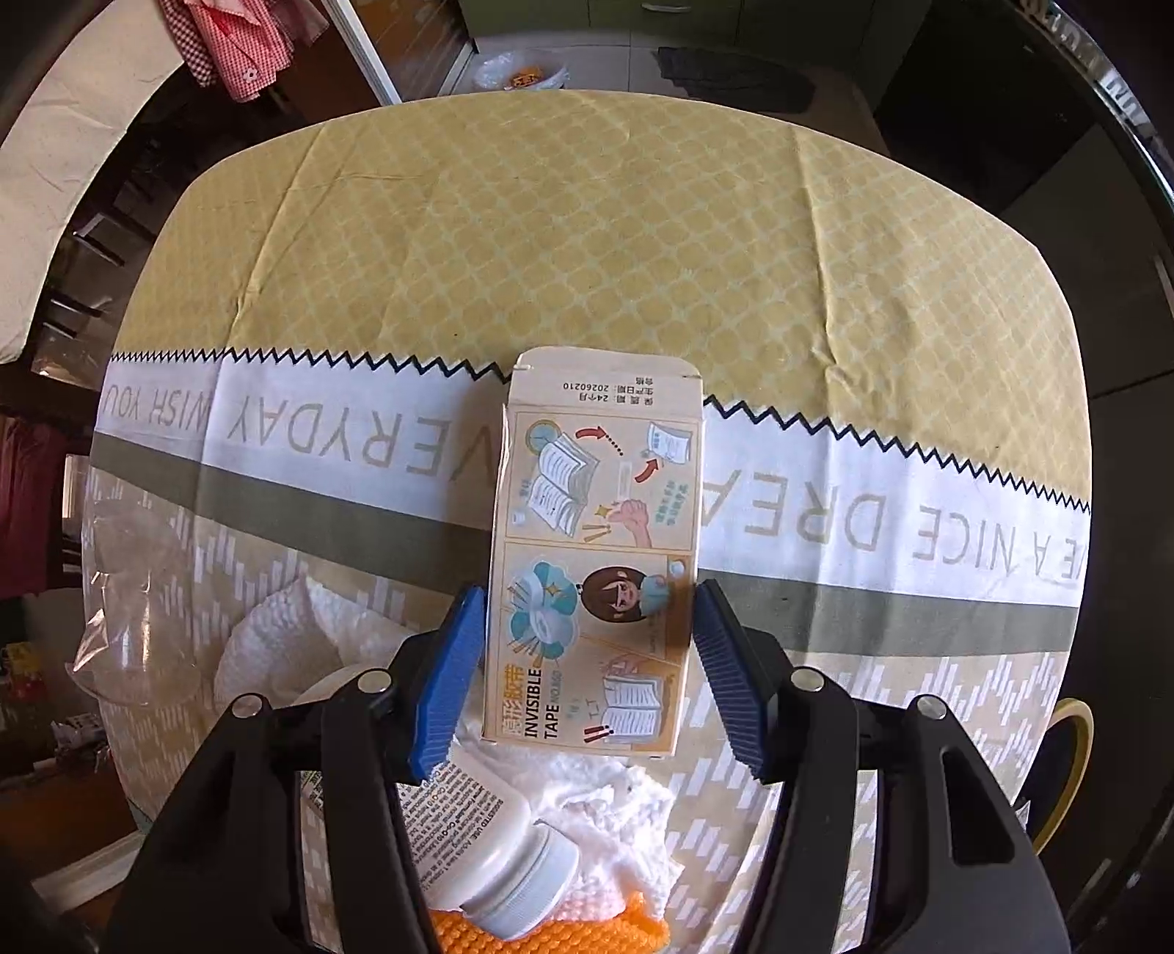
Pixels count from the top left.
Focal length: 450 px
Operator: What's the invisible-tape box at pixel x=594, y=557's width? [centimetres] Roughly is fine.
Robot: Roughly 5 cm.
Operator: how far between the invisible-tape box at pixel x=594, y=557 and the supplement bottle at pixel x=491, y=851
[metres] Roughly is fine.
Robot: Roughly 0.08 m.
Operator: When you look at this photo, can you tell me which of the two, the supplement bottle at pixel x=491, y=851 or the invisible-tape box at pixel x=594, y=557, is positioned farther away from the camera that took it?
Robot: The invisible-tape box.
